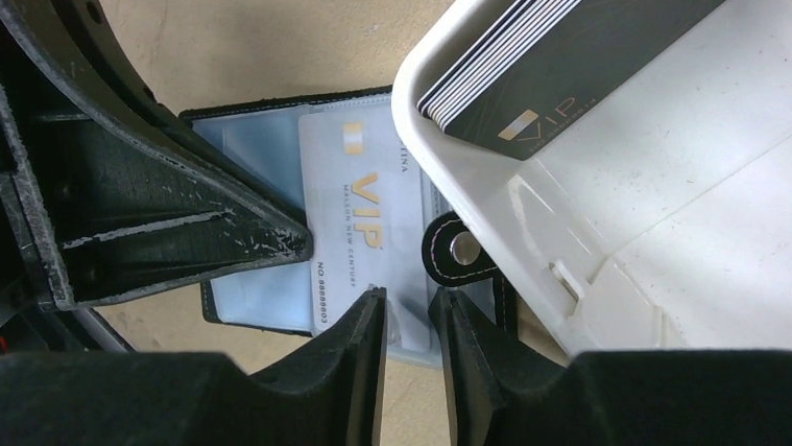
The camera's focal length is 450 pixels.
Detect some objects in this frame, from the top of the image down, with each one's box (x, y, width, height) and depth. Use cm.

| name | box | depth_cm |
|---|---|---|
| black card holder | [179, 87, 338, 249] | 15.8 |
| white VIP card | [298, 103, 133, 249] | 16.4 |

